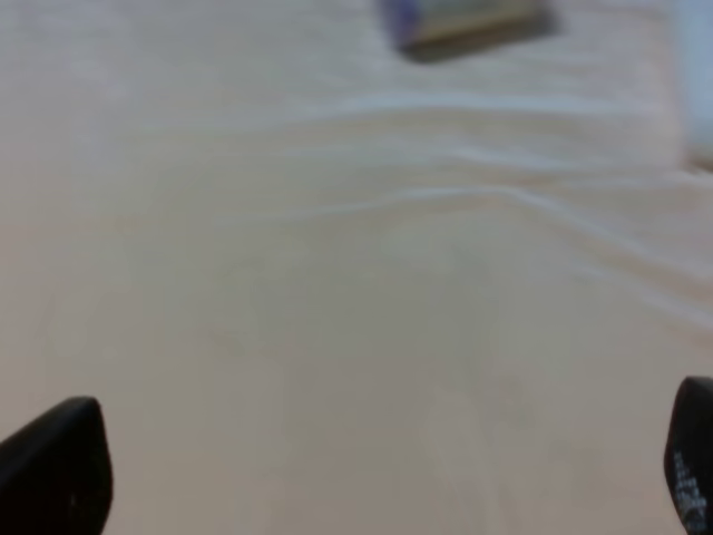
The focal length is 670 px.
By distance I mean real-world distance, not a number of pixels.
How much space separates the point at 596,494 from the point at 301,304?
19.6cm

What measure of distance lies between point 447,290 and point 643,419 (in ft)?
0.439

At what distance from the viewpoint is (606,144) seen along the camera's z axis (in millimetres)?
517

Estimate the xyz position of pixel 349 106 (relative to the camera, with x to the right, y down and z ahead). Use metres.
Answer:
(-0.011, -0.131, 0.537)

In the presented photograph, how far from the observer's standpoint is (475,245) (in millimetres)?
453

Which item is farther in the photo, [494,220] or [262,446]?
[494,220]

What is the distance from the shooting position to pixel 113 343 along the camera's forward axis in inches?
15.55

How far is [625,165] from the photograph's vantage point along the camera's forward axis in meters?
0.503

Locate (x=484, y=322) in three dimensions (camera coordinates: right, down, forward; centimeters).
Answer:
(7.4, 3.1, 41.4)

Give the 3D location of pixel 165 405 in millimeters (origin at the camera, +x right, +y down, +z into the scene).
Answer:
(-108, 73, 373)

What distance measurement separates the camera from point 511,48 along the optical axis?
0.587m

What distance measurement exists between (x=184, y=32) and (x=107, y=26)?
65 millimetres

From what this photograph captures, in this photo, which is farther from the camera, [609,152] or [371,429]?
[609,152]

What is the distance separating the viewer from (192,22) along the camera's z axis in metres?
0.592

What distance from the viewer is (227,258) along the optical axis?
43.8 centimetres

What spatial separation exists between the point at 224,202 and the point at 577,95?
29.8 cm

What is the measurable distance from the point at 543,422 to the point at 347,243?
16.8 cm

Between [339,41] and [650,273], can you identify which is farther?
[339,41]

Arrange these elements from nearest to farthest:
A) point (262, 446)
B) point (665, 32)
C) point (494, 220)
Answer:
point (262, 446) → point (494, 220) → point (665, 32)

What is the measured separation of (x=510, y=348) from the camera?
1.324 feet

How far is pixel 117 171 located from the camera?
479 mm

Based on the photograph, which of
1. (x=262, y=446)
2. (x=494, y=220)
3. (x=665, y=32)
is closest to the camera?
(x=262, y=446)
